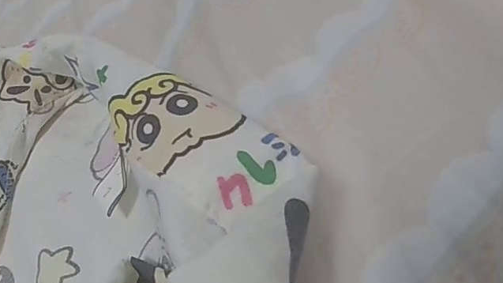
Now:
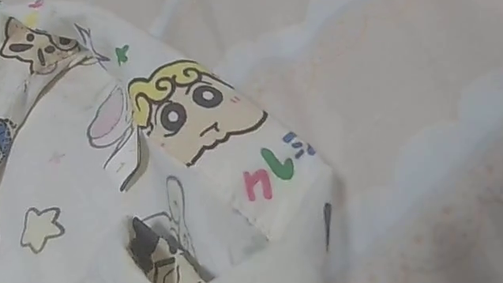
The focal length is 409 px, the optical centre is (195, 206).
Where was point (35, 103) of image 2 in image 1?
[36, 143]
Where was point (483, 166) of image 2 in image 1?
out of view
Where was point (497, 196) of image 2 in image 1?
out of view
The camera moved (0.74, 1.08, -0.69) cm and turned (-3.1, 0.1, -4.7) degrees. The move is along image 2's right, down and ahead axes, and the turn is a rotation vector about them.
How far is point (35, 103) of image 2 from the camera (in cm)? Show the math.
Match in image 1: (36, 143)
Lens distortion: too large to triangulate
Estimated depth ≈ 21.2 cm
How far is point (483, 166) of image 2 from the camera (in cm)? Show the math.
Match in image 1: out of view, so can't triangulate
Estimated depth ≈ 10.4 cm
